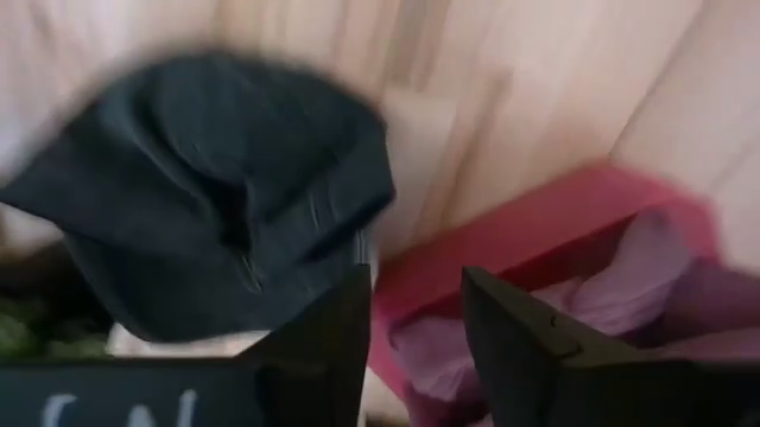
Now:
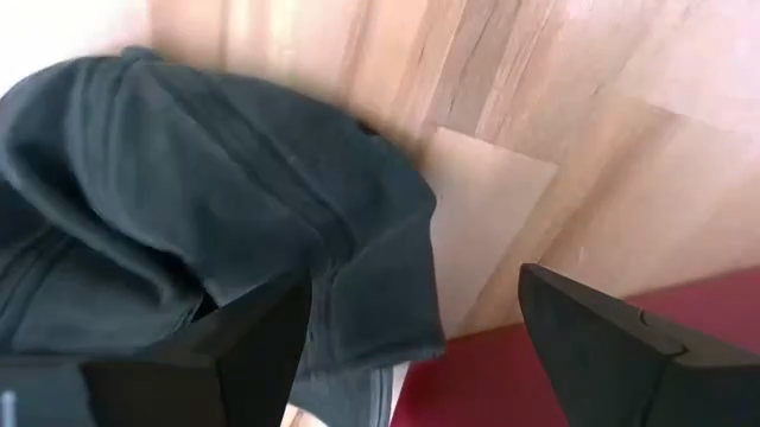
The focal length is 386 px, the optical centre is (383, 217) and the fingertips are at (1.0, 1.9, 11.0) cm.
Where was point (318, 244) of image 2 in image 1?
[320, 160]
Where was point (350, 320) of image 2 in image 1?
[341, 198]
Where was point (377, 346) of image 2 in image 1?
[358, 209]
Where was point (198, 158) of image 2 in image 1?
[251, 108]
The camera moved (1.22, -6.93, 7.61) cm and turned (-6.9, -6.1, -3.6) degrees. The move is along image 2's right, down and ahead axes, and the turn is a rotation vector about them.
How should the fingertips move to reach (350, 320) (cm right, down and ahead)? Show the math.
In image 1: (341, 198)
Lens distortion: small
Without the rotation = (341, 198) rotated by (6.9, 6.1, 3.6) degrees = (385, 150)
Disparity in y = 150 - 320 = -170 px
Pixels from centre = 150 - 217 = -67 px
Depth = (focal length · move down - pixels from centre · move ahead) / disparity = (386 · (-6.93) - (-67) · 7.61) / (-170) = (-2674.98 - (-509.87)) / (-170) = -2165.11 / (-170) = 12.7 cm
Right of the camera = (x - centre x) · depth / focal length = (350 - 383) · 12.7 / 386 = -1.1 cm
Down from the camera = (y - centre y) · depth / focal length = (320 - 217) · 12.7 / 386 = 3.4 cm
From the fingertips = (right, down, depth) - fingertips = (-1.1, 3.4, 12.7) - (1.0, 1.9, 11.0) = (-2.1, 1.5, 1.7) cm
Is that point where the fingertips would close? no
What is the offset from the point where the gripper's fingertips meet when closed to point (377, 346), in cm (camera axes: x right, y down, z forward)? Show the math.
In image 1: (358, 209)
Lens distortion: small
Without the rotation = (358, 209) rotated by (6.9, 6.1, 3.6) degrees = (401, 162)
Disparity in y = 162 - 346 = -184 px
Pixels from centre = 162 - 217 = -55 px
Depth = (focal length · move down - pixels from centre · move ahead) / disparity = (386 · (-6.93) - (-55) · 7.61) / (-184) = (-2674.98 - (-418.55)) / (-184) = -2256.43 / (-184) = 12.3 cm
Right of the camera = (x - centre x) · depth / focal length = (377 - 383) · 12.3 / 386 = -0.2 cm
Down from the camera = (y - centre y) · depth / focal length = (346 - 217) · 12.3 / 386 = 4.1 cm
From the fingertips = (right, down, depth) - fingertips = (-0.2, 4.1, 12.3) - (1.0, 1.9, 11.0) = (-1.2, 2.2, 1.3) cm
Is that point where the fingertips would close? no
